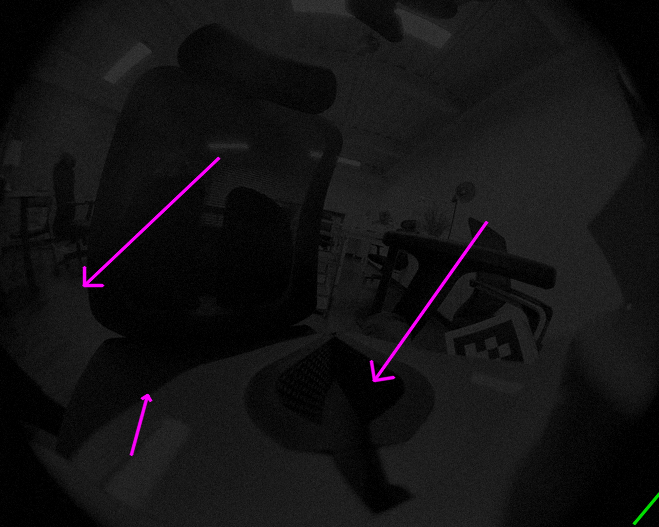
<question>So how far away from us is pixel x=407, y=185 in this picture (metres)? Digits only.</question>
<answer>2.80</answer>
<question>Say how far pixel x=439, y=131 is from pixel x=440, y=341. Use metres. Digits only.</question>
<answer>2.89</answer>
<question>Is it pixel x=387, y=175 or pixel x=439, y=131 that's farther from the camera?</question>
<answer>pixel x=387, y=175</answer>
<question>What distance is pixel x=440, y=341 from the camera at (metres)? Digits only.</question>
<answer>1.11</answer>
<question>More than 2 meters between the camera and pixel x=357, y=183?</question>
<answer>Yes.</answer>
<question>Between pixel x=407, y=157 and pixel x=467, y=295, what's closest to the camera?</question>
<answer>pixel x=467, y=295</answer>
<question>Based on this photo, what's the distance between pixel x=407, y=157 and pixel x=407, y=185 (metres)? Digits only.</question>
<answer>0.64</answer>
